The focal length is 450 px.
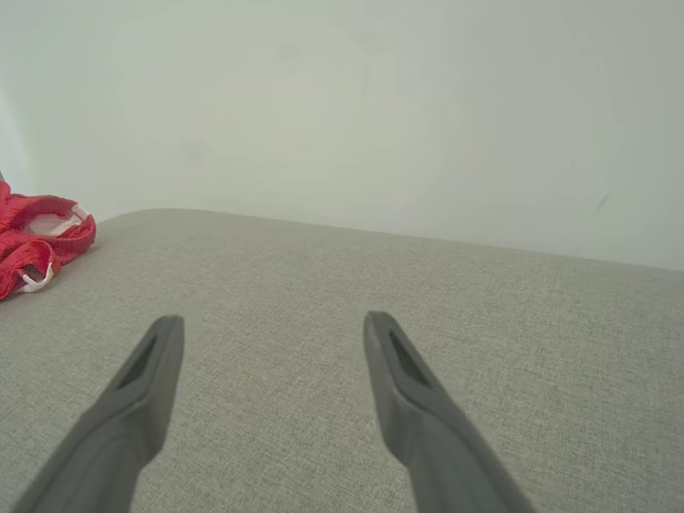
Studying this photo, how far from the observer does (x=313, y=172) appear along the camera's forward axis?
0.659 m

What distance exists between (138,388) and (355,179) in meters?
0.570

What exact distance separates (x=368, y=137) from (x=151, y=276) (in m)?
0.337

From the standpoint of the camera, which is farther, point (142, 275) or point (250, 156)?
point (250, 156)

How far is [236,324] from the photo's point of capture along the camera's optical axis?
30.7 centimetres

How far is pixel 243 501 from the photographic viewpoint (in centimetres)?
18.9

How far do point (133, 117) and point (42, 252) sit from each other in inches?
17.96

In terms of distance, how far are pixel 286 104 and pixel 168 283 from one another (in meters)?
0.356

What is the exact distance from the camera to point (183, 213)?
60.0 cm

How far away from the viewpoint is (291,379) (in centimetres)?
25.3

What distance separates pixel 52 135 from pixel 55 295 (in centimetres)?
71.4

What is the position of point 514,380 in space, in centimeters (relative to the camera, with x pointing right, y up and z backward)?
(9.0, -6.6, -24.2)

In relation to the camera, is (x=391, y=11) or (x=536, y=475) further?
(x=391, y=11)

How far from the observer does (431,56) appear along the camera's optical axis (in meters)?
0.535

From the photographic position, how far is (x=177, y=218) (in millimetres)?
563

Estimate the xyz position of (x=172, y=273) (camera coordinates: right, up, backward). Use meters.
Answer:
(-0.152, -0.014, -0.394)

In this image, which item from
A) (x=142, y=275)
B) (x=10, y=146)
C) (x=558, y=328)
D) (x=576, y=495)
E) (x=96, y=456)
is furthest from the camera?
(x=10, y=146)

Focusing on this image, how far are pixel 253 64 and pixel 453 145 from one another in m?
0.294

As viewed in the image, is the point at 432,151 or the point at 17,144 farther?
the point at 17,144

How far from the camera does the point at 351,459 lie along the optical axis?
0.203 metres

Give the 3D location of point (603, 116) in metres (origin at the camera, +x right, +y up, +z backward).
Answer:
(0.251, 0.133, -0.482)

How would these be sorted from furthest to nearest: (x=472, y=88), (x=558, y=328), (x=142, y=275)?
(x=472, y=88) → (x=142, y=275) → (x=558, y=328)

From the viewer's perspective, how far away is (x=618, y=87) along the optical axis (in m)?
0.469
